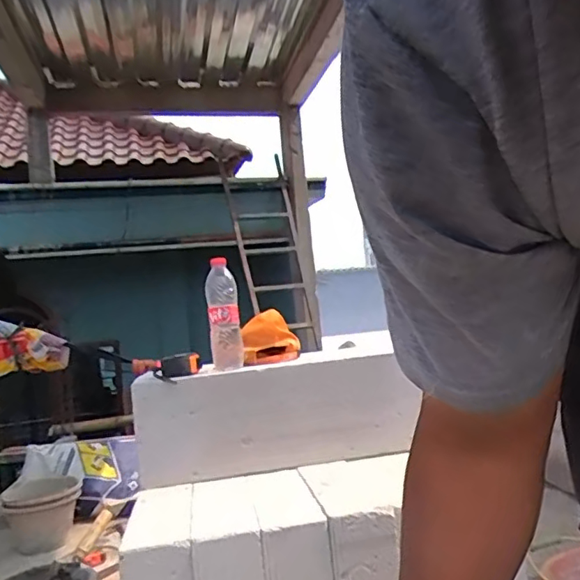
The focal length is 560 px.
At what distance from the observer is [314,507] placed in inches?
42.59

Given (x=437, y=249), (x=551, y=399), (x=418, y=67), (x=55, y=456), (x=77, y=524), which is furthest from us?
(x=55, y=456)

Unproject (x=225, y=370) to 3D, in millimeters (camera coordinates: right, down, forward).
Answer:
(-129, 161, 1121)

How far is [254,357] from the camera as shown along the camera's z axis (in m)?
1.171

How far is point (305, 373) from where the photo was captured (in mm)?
1129

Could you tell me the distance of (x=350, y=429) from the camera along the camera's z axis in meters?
1.116

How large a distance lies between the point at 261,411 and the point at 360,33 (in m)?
0.952

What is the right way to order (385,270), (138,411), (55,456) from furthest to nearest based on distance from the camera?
1. (55,456)
2. (138,411)
3. (385,270)

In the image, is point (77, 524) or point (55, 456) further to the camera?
point (55, 456)

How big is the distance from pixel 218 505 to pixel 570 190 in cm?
96.4

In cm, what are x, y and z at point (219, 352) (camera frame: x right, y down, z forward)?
(-14.3, 12.6, 113.2)

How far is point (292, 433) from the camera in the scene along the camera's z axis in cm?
110.8

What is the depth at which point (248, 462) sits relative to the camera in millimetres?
1084

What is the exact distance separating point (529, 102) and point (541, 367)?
0.551ft

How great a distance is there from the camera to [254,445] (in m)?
1.093

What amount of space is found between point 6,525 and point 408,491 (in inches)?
98.41

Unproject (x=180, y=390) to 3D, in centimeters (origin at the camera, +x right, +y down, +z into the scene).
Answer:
(-21.0, 19.2, 107.7)

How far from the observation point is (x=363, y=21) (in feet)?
0.728

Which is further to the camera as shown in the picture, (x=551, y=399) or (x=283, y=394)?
(x=283, y=394)

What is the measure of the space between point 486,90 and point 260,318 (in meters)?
1.007

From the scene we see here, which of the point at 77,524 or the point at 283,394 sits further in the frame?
the point at 77,524

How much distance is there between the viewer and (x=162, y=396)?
42.06 inches

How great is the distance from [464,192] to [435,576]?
30.4cm
